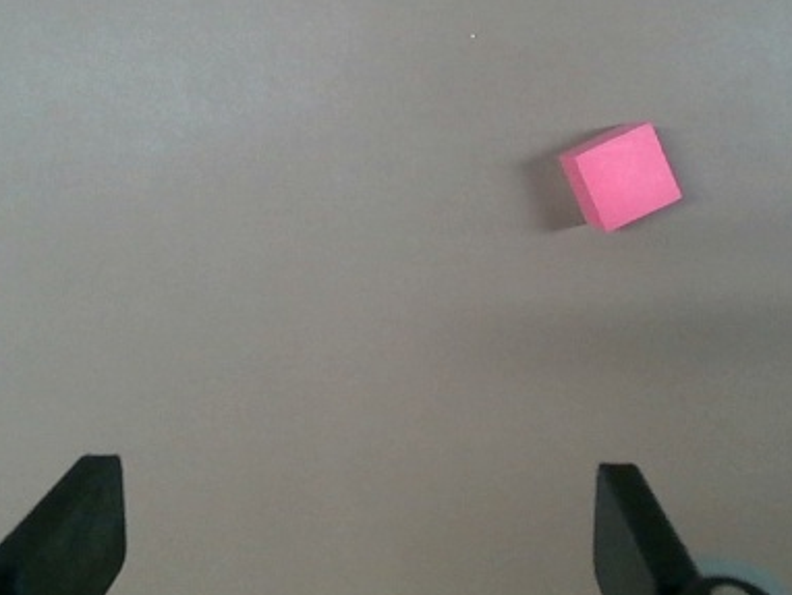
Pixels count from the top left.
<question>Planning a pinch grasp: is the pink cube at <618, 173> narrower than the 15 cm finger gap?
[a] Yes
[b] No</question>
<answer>a</answer>
